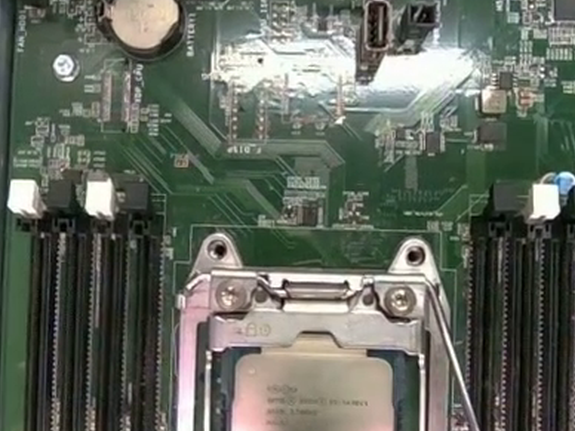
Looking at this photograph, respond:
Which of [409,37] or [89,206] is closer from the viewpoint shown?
[89,206]

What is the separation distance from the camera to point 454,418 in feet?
0.529

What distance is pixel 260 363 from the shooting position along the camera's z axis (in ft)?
0.516

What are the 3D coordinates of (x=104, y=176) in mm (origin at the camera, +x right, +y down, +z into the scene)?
(-53, -11, 169)

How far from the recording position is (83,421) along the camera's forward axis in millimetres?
163

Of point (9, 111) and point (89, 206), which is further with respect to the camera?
point (9, 111)

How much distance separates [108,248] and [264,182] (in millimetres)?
48

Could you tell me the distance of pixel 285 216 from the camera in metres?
0.168

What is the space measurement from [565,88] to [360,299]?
85 mm

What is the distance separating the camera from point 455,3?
17.3cm

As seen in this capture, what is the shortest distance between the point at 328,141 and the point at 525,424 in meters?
0.096

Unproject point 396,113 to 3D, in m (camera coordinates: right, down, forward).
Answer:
(0.031, -0.029, 0.171)

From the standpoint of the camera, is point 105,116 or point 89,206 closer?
point 89,206

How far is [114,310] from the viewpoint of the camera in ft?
0.535

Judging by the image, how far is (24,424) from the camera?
0.162 metres

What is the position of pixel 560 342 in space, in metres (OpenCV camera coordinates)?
(0.075, 0.035, 0.161)

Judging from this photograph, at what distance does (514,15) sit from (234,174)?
0.093 m

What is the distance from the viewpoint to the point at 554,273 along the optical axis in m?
0.162

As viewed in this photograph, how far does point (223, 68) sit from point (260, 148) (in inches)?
1.02

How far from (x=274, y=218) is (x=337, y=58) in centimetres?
5.0

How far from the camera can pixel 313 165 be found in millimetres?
170
